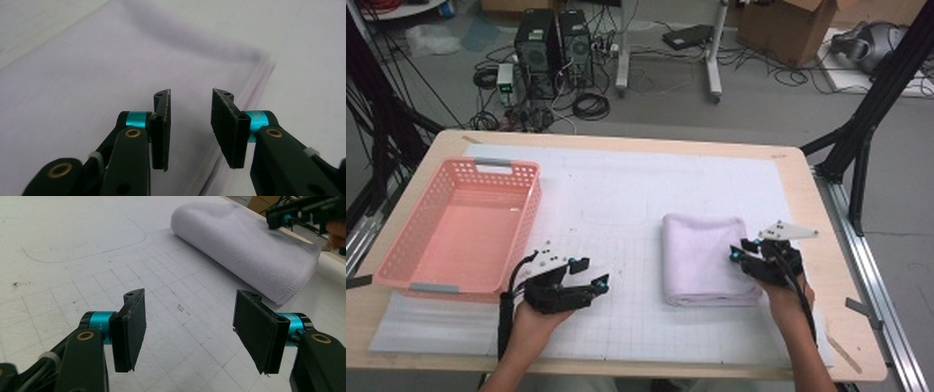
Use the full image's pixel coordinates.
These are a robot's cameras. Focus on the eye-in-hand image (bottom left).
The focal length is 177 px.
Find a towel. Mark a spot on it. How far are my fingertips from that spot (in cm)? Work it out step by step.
Where the fingertips would meet: at (189, 303), depth ≈ 11.2 cm
Towel: at (245, 248), depth ≈ 20.8 cm
Forward = object depth − fingertip depth = 20.8 − 11.2 = 9.6 cm
Right of the fingertips ≈ 7.5 cm
Down from the fingertips ≈ -5.9 cm
Total distance = √(forward² + right² + down²) = √(9.6² + 7.5² + (-5.9)²) = 13.5 cm
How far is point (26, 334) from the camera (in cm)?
12.2
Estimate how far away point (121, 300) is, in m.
0.163
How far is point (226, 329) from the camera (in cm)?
16.7
